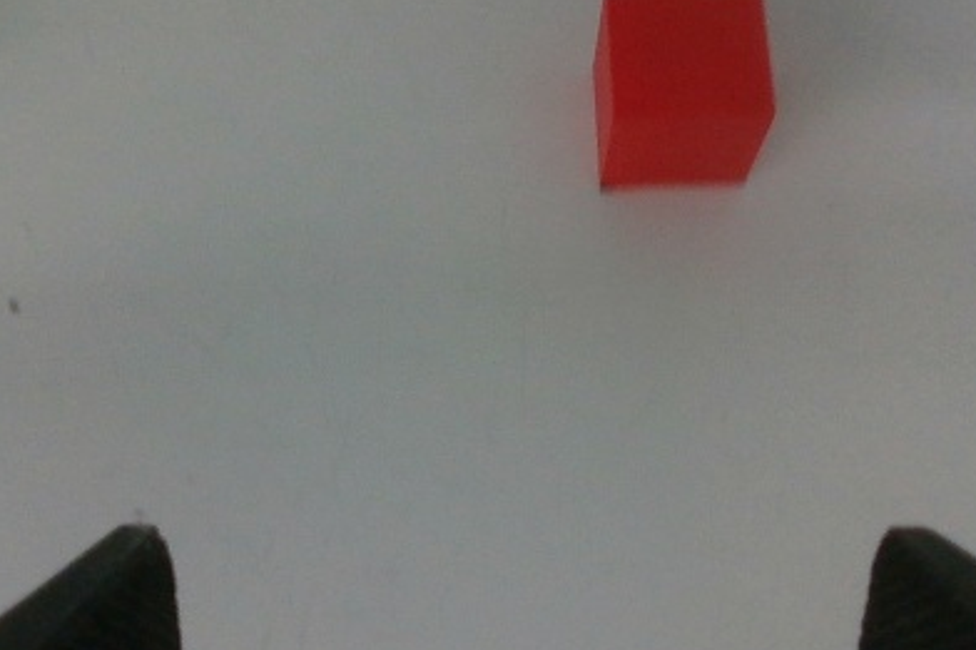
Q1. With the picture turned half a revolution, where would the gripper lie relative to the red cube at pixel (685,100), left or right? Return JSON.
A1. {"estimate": "right"}

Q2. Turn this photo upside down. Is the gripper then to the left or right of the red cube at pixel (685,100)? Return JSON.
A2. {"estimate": "right"}

